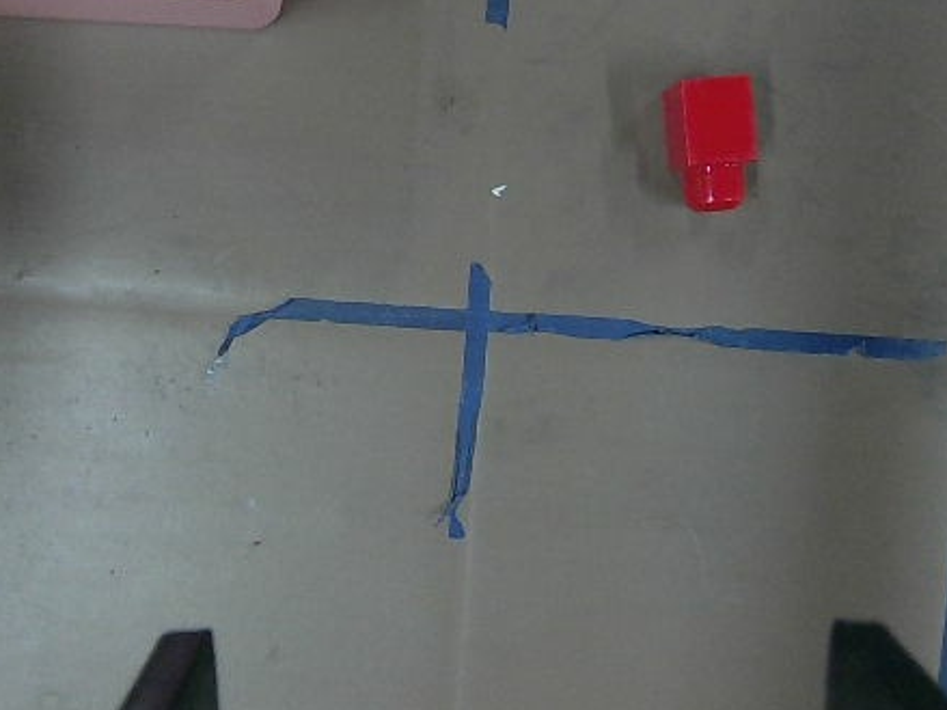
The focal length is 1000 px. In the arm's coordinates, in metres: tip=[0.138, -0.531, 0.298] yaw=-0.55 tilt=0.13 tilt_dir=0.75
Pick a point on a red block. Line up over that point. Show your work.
Red block: pixel (712, 137)
Going straight down, the gripper lands at: (449, 421)
Gap right in the image ≈ 0.114 m
Gap up in the image ≈ 0.123 m
Image right, in the arm's axes = (cos(yaw), sin(yaw)) = (cos(-0.55), sin(-0.55)) = (0.853, -0.523)
Image up, in the arm's axes = (-sin(yaw), cos(yaw)) = (0.523, 0.853)
Move = gap right × image right + gap up × image up = 0.114 × (0.853, -0.523) + 0.123 × (0.523, 0.853) = (0.162, 0.045) m
Target = tip + move = (0.138, -0.531) + (0.162, 0.045) = (0.300, -0.486) m
Distance to move = √(0.162² + 0.045²) = 0.168 m
Lined up before moving (within 0.02 m)? 0.168 ≥ 0.02, so no
